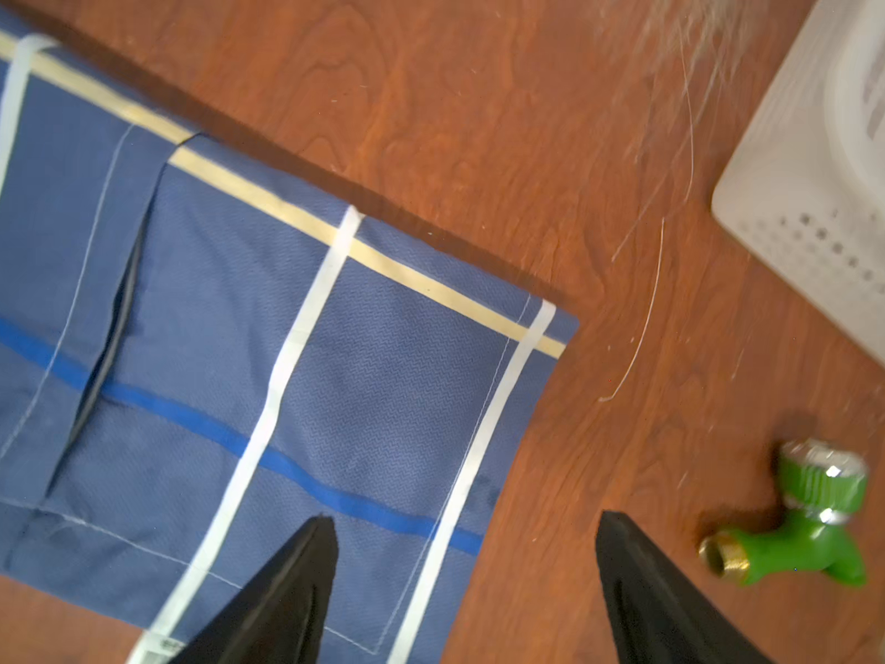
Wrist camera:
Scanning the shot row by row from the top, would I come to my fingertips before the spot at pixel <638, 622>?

yes

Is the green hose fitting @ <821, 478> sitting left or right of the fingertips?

right

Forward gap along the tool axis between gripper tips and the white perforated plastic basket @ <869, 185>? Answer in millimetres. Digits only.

92

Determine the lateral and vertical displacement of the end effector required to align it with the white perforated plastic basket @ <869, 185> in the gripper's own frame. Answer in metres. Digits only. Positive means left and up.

-0.153, +0.070

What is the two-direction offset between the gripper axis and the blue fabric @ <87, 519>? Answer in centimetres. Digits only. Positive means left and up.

+17.7, -6.0

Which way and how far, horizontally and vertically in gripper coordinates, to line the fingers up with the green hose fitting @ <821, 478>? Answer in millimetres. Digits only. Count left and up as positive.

-198, -79

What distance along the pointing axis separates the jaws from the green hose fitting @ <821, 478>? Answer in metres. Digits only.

0.094

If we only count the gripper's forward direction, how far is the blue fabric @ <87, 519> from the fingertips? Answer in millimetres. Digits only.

51

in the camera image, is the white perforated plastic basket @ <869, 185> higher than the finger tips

yes

